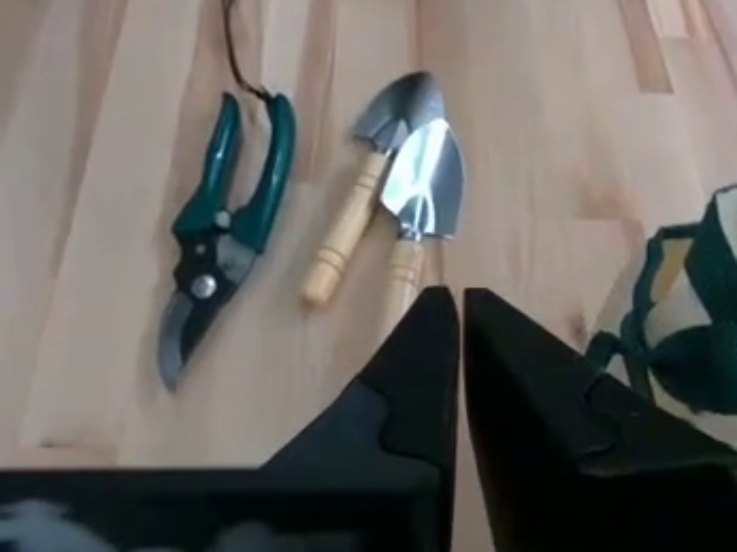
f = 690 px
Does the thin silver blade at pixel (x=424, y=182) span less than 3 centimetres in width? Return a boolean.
False

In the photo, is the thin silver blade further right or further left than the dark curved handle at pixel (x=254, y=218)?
Right

